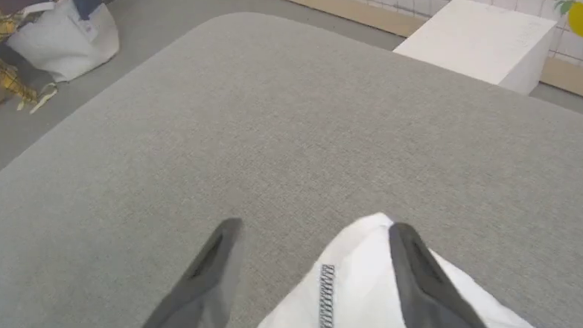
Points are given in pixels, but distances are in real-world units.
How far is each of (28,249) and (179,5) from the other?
1.449 meters

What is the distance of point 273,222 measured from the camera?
0.269 m

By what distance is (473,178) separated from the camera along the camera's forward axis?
25.6cm

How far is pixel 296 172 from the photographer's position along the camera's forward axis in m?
0.296

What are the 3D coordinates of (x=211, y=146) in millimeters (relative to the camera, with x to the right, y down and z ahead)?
(-74, -15, 348)

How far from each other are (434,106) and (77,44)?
141.5 cm

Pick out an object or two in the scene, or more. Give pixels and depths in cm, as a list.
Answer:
- white bag (65, 42): 132.2 cm

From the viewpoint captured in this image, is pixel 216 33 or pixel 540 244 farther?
pixel 216 33

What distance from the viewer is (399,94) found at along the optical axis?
1.106ft

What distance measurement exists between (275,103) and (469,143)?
182 mm

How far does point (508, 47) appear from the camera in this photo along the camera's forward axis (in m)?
0.673

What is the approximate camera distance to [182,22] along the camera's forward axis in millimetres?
1460

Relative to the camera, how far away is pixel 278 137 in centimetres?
33.1

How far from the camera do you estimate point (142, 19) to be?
1592 mm

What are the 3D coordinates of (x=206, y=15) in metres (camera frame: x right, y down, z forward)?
(-0.316, -0.558, 1.442)

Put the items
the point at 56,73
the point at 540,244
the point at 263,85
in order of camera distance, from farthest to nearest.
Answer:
the point at 56,73
the point at 263,85
the point at 540,244

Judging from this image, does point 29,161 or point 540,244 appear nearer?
point 540,244

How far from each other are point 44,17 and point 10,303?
4.123 ft
